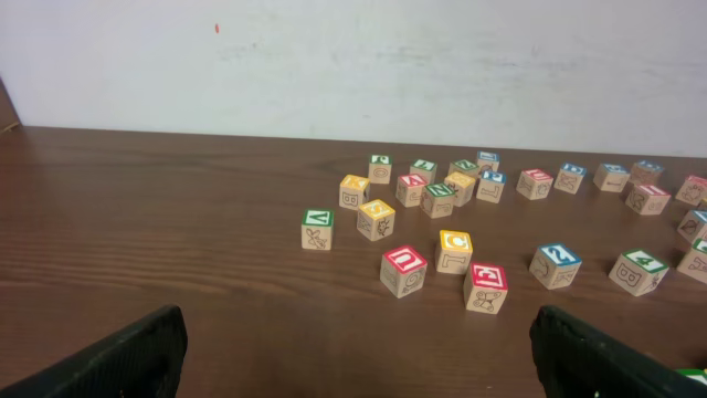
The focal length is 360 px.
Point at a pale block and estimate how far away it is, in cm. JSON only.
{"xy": [639, 271], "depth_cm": 33.4}
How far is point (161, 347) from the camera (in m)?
0.087
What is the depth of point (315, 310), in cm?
30.7
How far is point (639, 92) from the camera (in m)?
0.585
